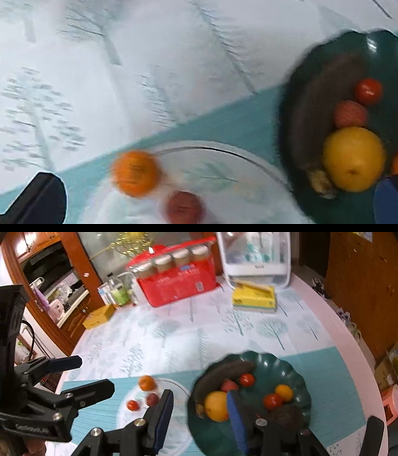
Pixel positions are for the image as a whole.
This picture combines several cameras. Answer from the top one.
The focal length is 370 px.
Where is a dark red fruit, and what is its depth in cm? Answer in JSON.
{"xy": [184, 208], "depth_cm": 27.2}
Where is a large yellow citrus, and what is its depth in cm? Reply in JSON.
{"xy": [353, 158], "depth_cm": 27.3}
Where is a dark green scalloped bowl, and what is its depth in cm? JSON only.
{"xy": [374, 49], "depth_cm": 36.9}
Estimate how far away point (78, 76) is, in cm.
36.1
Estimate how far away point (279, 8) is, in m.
0.419
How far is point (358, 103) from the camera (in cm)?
33.8
